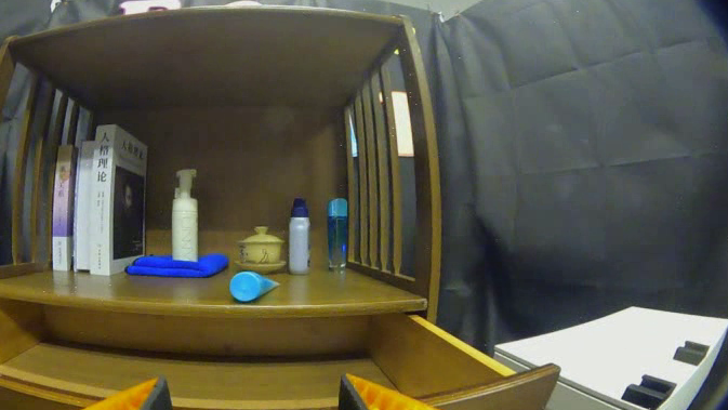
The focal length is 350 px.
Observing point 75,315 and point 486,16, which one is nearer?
point 75,315

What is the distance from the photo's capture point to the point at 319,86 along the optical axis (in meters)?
0.583

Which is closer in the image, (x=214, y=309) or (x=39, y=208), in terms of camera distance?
(x=214, y=309)

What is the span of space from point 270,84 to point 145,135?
0.916 feet

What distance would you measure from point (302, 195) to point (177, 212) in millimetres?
241

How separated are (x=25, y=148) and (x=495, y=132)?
1.307 metres

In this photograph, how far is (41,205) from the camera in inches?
14.64

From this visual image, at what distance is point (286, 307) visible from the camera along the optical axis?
314 millimetres

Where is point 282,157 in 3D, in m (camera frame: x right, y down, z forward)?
(-0.152, -0.107, 0.666)

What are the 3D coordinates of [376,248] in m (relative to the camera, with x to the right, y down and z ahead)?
(0.021, 0.074, 0.535)

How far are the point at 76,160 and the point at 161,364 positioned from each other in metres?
0.390

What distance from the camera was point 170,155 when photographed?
0.601 metres

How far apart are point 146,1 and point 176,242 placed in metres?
1.321

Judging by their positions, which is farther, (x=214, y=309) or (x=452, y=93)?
(x=452, y=93)

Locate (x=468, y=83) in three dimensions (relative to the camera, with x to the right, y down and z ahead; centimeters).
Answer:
(45.2, -54.5, 131.1)

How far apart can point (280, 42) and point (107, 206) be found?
367 mm

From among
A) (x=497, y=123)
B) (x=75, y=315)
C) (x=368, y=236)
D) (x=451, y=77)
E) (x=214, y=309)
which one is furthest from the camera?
(x=451, y=77)

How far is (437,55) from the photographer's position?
1.384 metres

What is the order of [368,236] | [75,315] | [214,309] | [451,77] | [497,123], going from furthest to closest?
[451,77], [497,123], [368,236], [75,315], [214,309]

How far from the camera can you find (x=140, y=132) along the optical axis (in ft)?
1.917

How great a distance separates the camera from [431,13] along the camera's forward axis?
1.455m

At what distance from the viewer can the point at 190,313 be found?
0.285 metres

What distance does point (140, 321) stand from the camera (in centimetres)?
36.3
